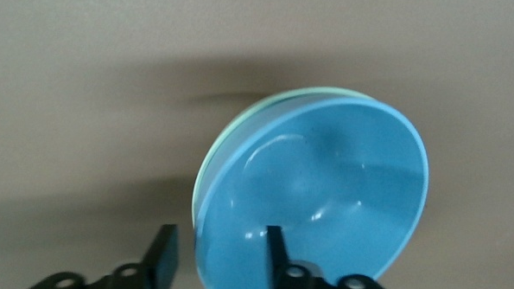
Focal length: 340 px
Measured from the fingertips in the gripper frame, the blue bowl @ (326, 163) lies 66mm to the right, 27mm up and 58mm forward.
